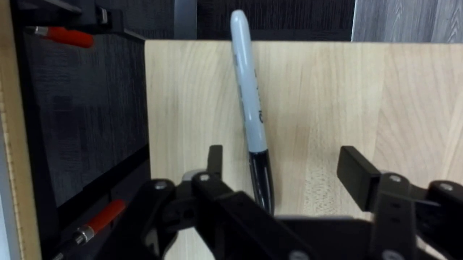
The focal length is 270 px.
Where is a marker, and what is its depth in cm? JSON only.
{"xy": [245, 70], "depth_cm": 16.3}
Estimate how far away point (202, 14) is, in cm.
101.3
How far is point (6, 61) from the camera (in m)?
0.197
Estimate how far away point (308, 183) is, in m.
0.184
